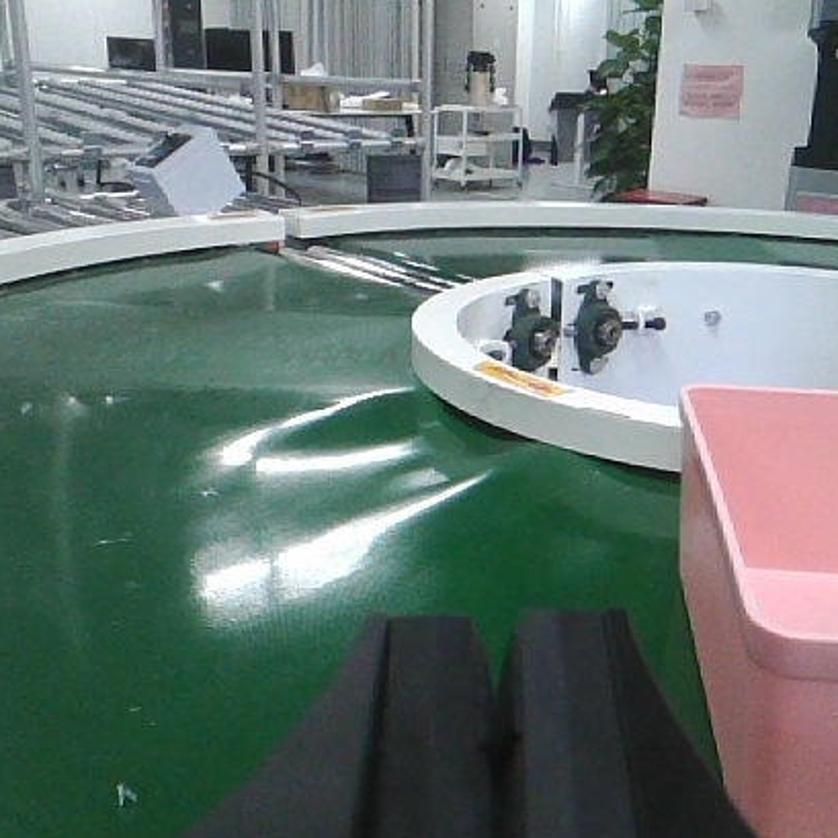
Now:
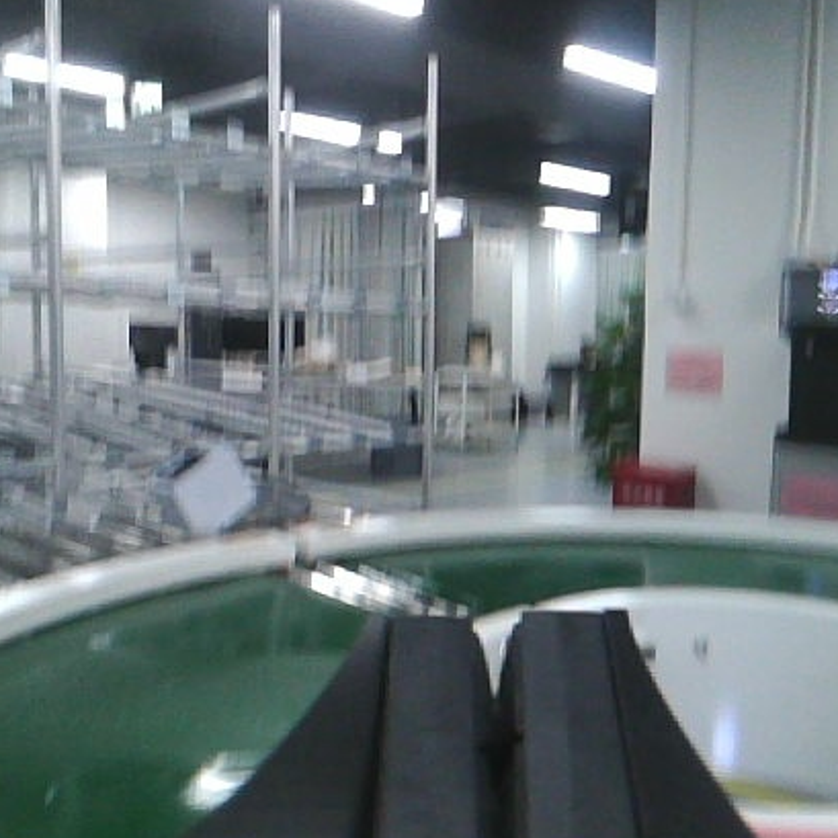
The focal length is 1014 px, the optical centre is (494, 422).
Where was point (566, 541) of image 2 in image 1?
[573, 229]
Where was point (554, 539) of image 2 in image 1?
[560, 228]
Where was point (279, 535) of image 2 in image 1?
[269, 214]
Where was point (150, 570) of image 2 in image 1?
[131, 234]
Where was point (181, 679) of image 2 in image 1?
[166, 324]
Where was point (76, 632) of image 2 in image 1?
[55, 286]
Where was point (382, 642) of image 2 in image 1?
on the gripper
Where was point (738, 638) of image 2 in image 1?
[753, 306]
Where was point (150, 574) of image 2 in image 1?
[131, 239]
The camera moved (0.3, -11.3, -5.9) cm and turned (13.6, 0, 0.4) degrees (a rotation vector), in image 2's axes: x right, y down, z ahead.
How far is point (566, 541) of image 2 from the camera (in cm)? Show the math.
Same point in image 1: (573, 229)
Lens distortion: small
With the camera's turn undone = (573, 229) rotated by (-13.6, 0, -0.4) degrees = (571, 471)
Parallax in y = 471 − 541 = -70 px
Pixels from centre = 471 − 422 = 49 px
Depth = (focal length × move down − pixels from centre × move ahead) / parallax = (1014 × (-11.3) − 49 × (-5.9)) / (-70) = (-11458.2 − (-289.1)) / (-70) = -11169.1 / (-70) = 159.6 cm
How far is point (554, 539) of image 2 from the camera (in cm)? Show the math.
Same point in image 1: (560, 228)
Lens distortion: small
With the camera's turn undone = (560, 228) rotated by (-13.6, 0, -0.4) degrees = (558, 471)
Parallax in y = 471 − 539 = -68 px
Pixels from centre = 471 − 422 = 49 px
Depth = (focal length × move down − pixels from centre × move ahead) / parallax = (1014 × (-11.3) − 49 × (-5.9)) / (-68) = (-11458.2 − (-289.1)) / (-68) = -11169.1 / (-68) = 164.3 cm
